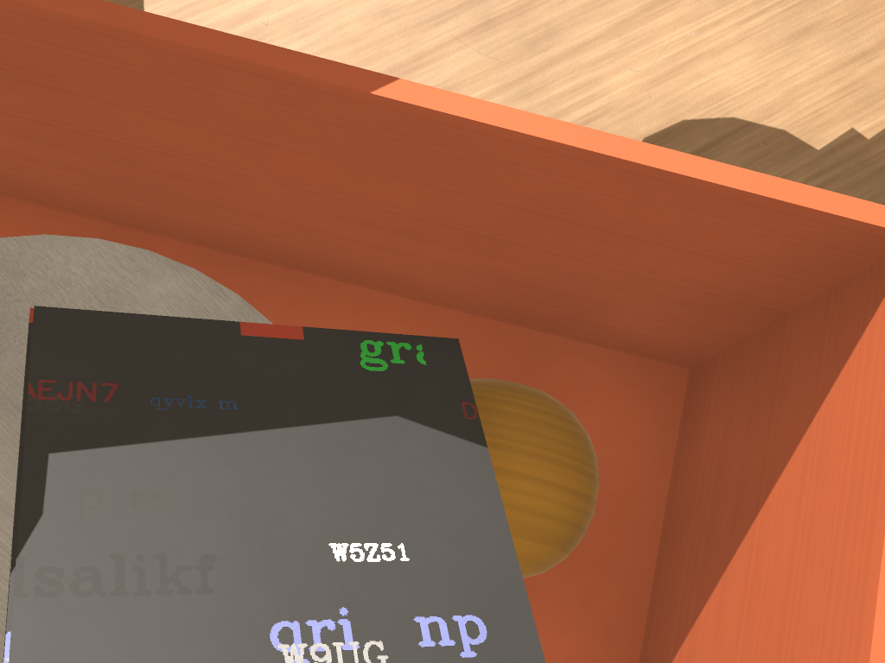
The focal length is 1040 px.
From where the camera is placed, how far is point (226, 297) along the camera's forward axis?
1.146ft

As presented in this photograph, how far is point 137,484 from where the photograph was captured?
260mm

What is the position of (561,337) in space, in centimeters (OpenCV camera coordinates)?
(4.7, 0.2, 41.3)

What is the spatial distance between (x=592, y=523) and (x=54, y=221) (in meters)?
0.238

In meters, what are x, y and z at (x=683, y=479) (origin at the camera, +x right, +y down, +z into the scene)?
(0.090, 0.056, 0.389)

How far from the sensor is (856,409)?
265 mm

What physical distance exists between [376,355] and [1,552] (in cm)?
12.5

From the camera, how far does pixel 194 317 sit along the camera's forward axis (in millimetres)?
345

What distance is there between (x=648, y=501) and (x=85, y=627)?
0.233 meters

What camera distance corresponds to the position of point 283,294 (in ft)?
1.328

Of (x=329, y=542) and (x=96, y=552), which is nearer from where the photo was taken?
(x=96, y=552)

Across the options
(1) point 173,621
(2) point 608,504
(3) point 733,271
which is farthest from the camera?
(2) point 608,504

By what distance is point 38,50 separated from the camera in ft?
0.875

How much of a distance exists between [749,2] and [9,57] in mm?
321

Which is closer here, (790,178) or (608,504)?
(608,504)

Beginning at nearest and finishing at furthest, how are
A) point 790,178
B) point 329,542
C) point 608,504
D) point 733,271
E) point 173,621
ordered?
point 173,621, point 329,542, point 733,271, point 608,504, point 790,178

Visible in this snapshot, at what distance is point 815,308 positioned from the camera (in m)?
0.306

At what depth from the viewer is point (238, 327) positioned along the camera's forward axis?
1.001 ft

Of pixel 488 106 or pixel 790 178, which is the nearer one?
pixel 488 106

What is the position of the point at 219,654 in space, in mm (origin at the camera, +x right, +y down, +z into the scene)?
(-51, 74, 237)

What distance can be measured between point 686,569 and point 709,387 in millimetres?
68

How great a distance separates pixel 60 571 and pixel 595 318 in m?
0.210

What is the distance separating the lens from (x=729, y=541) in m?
0.328
